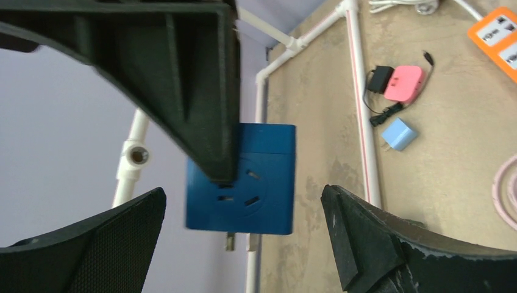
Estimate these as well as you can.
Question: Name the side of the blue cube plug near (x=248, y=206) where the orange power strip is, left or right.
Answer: right

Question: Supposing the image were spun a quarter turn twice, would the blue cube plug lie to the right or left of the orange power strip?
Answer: right

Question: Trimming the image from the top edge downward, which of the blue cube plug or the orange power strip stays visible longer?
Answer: the blue cube plug

